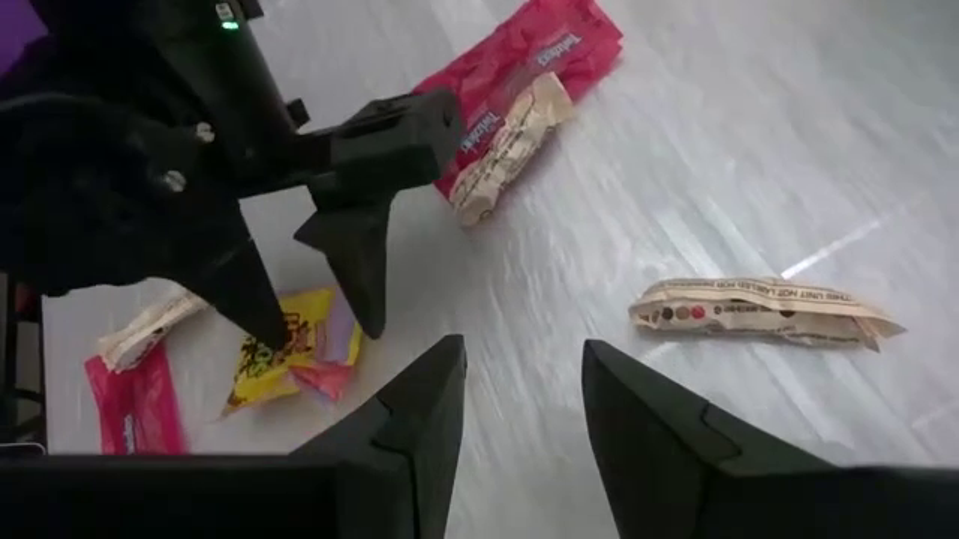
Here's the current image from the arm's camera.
Input: Suppose a haze effect is added that grows stronger toward the top of the picture; which of the yellow packet at pixel 324,331 or the red packet at pixel 141,428 looks hazier? Format: JSON
Output: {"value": "the yellow packet"}
Input: Would a rightward sideways sweep of the gripper, in the camera's view, be the direction that could clip the red packet at pixel 141,428? Format: JSON
Output: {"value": "no"}
Input: One person says the red packet at pixel 141,428 is left of the yellow packet at pixel 324,331 in the camera view; another says right. Which word did the mistaken person use: right or left? Format: JSON
Output: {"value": "right"}
Input: Swinging the camera to the right, is the yellow packet at pixel 324,331 lost from view later or earlier than the middle of the current shot? Format: JSON
Output: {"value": "earlier"}
